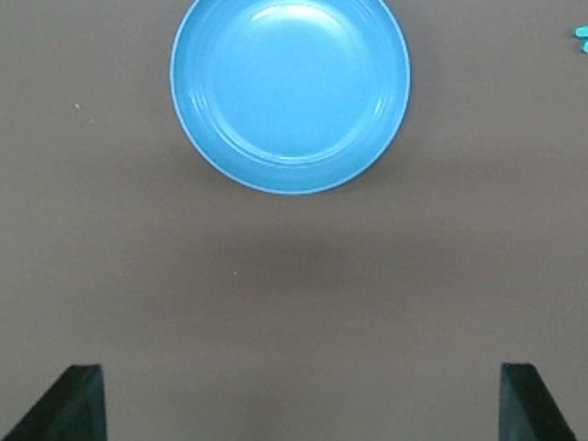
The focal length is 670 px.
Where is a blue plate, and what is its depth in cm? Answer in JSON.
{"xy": [291, 75], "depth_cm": 57.0}
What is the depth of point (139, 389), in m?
0.62
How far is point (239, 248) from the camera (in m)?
0.60
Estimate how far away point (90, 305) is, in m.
0.61
